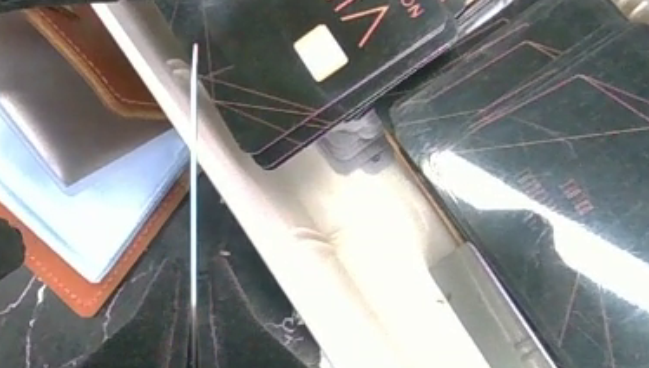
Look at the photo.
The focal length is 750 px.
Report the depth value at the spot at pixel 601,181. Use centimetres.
~17.0 cm
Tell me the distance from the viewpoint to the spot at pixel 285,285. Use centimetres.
~16.1 cm
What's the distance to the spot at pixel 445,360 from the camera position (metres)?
~0.230 m
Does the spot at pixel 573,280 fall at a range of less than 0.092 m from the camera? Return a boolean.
false
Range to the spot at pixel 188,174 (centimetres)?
~24.9 cm
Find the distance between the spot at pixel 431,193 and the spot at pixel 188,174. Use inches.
~3.9 in
